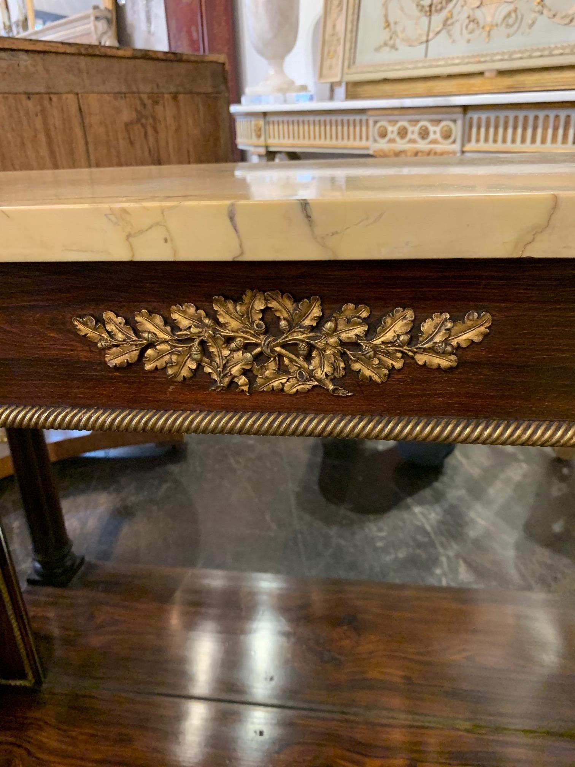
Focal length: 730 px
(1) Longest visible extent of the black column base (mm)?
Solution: ~96mm
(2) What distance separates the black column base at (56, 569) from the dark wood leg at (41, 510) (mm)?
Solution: ~102mm
